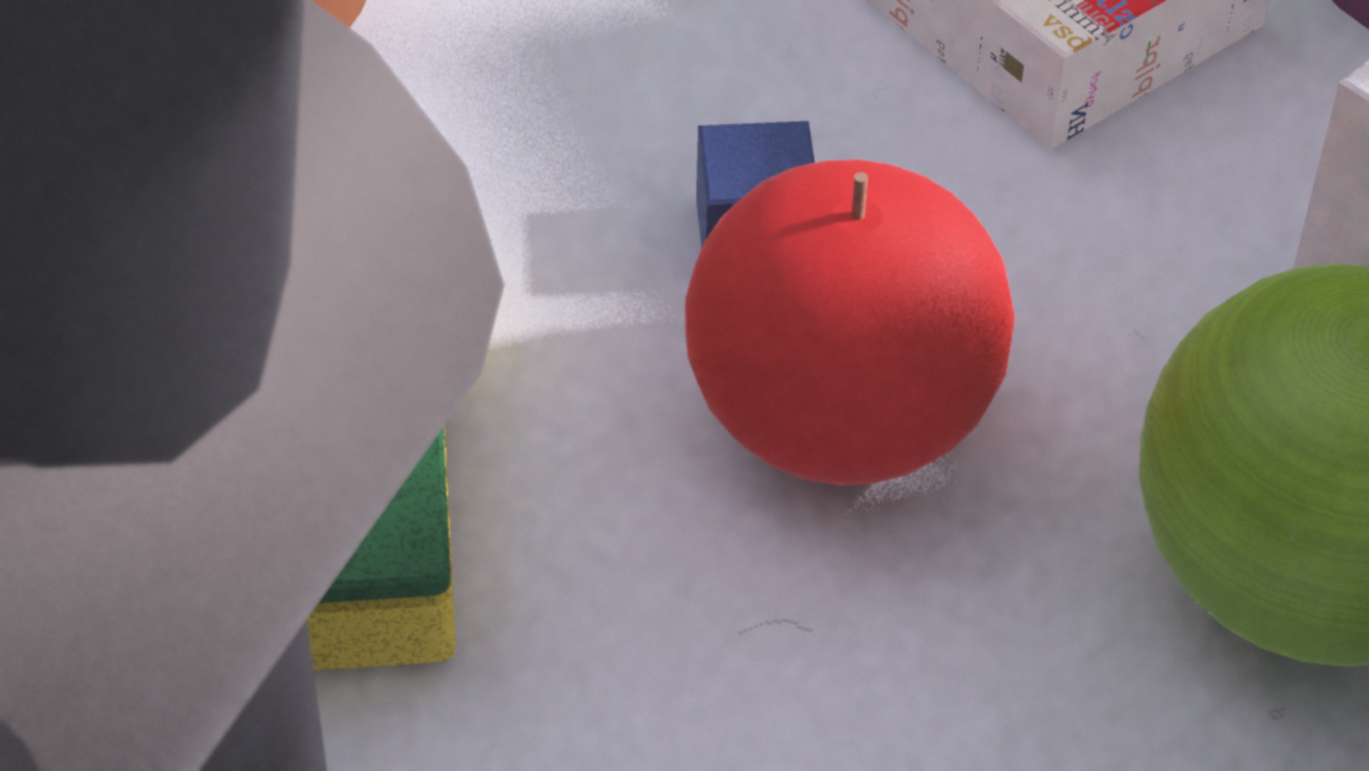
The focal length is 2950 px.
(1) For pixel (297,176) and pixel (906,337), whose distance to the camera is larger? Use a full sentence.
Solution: Between pixel (297,176) and pixel (906,337), the more distant from the lens is pixel (906,337).
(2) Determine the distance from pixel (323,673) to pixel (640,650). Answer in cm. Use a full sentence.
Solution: The distance separating pixel (323,673) and pixel (640,650) is roughly 6.0 cm.
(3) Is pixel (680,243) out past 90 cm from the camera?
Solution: no
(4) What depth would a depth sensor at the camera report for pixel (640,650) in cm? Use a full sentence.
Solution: In this image, the depth of pixel (640,650) is roughly 55.9 cm.
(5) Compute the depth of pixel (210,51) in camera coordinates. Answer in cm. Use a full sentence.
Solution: The camera sees pixel (210,51) at a depth of 27.5 cm.
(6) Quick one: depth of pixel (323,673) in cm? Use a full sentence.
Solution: Looking through the camera, pixel (323,673) is about 55.4 cm away.
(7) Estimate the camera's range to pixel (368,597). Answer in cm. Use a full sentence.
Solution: In this image, the depth of pixel (368,597) is roughly 53.7 cm.
